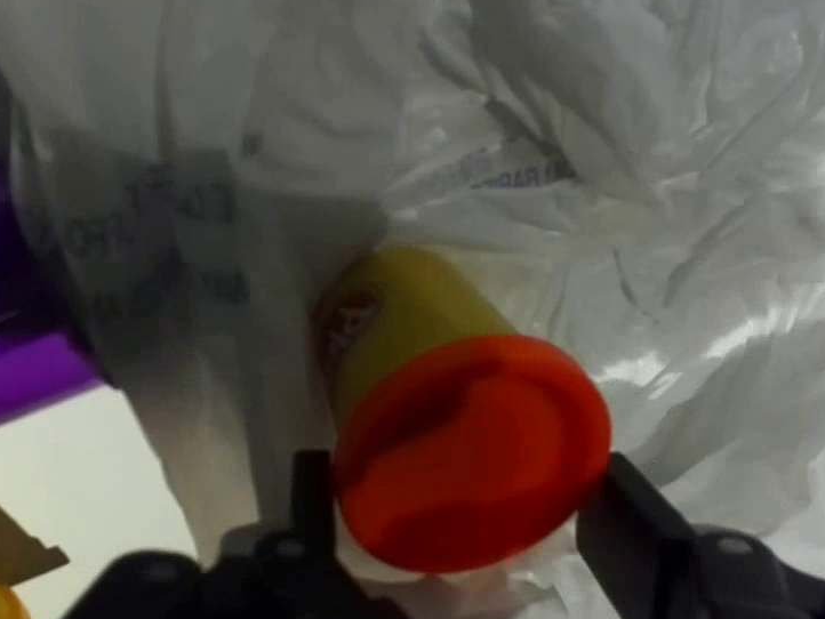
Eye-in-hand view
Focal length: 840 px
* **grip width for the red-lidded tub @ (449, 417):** 2 in
